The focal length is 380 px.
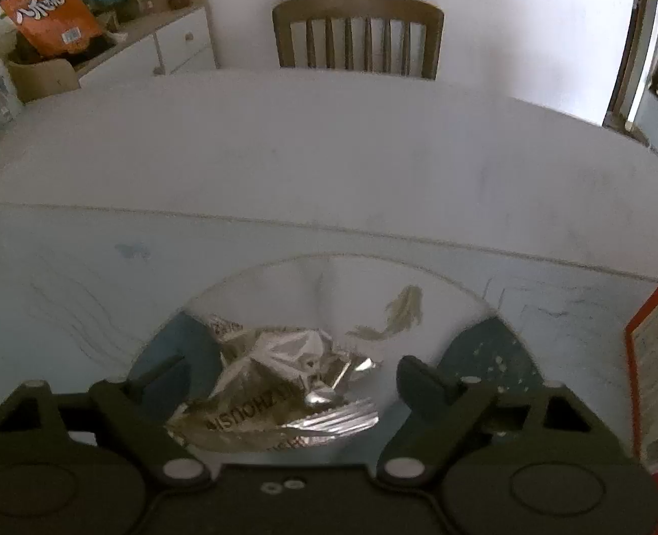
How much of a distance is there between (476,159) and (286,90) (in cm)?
24.2

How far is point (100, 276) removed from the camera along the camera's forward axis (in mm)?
238

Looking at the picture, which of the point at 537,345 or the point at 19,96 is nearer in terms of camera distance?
the point at 537,345

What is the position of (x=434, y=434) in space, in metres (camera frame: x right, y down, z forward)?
(0.022, 0.034, 0.069)

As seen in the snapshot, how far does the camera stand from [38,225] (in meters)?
0.279

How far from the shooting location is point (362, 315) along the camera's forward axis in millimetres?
219

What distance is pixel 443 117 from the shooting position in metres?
0.376

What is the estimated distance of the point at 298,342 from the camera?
0.159 metres

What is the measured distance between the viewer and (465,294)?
8.98 inches

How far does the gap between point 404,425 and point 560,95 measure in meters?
1.217

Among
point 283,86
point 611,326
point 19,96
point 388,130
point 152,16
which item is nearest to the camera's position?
point 611,326

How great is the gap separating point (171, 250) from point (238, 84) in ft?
0.962

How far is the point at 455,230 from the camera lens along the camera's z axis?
265 mm

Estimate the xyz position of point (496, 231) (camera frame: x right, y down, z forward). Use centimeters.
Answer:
(12.8, -2.7, 26.4)

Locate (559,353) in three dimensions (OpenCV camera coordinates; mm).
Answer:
(146, 53, 198)

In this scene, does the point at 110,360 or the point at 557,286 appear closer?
the point at 110,360

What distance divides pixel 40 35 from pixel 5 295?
0.627m

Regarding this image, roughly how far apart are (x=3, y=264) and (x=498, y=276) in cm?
41.1

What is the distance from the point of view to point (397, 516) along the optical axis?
0.046m

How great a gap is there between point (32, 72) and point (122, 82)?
255mm

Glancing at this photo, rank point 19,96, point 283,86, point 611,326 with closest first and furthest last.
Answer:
point 611,326
point 283,86
point 19,96

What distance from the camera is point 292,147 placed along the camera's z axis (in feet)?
1.098

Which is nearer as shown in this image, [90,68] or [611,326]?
[611,326]
